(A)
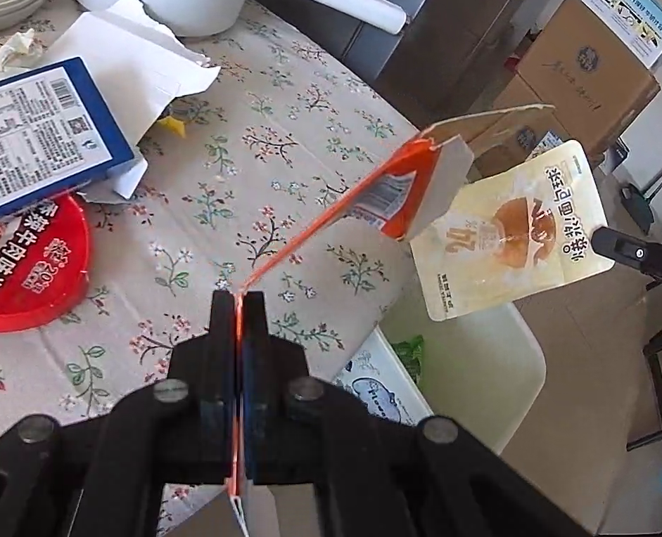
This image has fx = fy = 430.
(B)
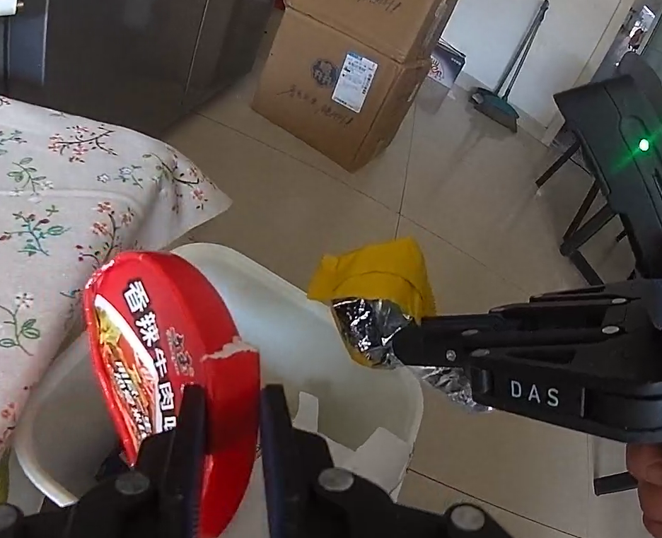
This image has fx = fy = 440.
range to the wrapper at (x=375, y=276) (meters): 0.196
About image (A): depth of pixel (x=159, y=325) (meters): 0.247
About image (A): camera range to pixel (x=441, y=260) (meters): 0.322
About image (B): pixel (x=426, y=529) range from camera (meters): 0.070
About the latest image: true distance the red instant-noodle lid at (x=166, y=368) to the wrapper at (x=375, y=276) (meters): 0.104
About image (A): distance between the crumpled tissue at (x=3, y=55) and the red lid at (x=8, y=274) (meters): 0.171
